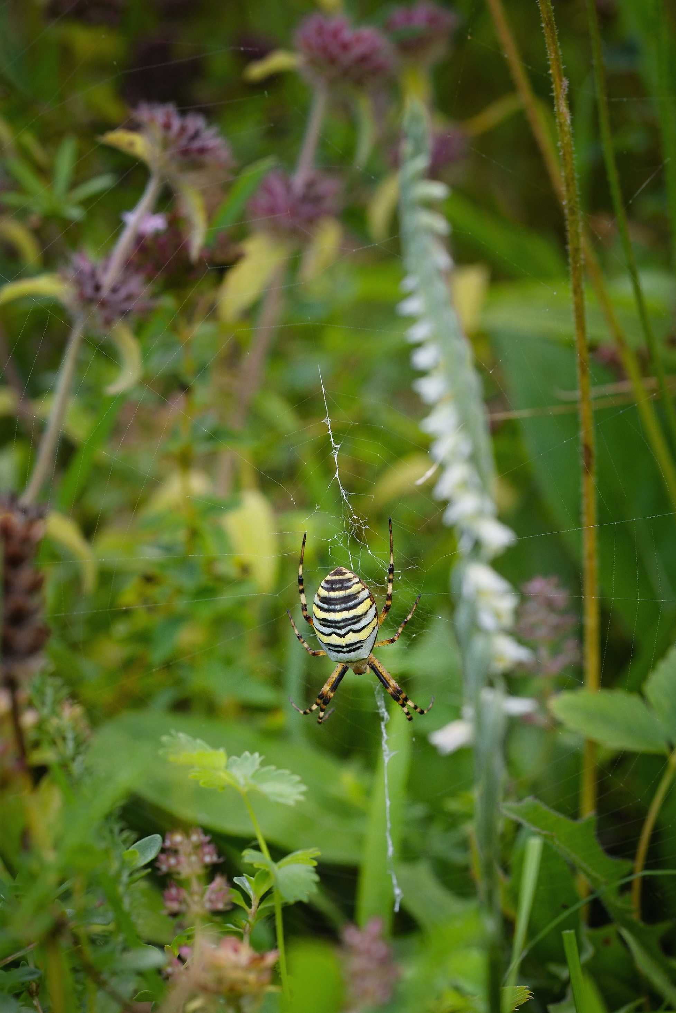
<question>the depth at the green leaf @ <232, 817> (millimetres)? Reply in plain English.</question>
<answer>Maybe 166 millimetres.</answer>
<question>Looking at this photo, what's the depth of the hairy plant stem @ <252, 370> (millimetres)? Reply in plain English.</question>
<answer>Close to 211 millimetres.</answer>
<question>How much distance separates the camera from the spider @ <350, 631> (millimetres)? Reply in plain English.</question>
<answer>Somewhere near 187 millimetres.</answer>
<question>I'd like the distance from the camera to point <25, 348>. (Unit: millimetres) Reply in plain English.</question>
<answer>Depth: 232 millimetres.</answer>
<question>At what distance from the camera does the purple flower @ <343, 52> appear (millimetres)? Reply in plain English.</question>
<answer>Roughly 204 millimetres from the viewpoint.</answer>
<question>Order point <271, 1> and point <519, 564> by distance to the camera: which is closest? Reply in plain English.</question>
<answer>Point <519, 564> is in front.</answer>
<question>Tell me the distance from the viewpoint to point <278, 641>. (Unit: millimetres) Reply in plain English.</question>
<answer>Maybe 215 millimetres.</answer>
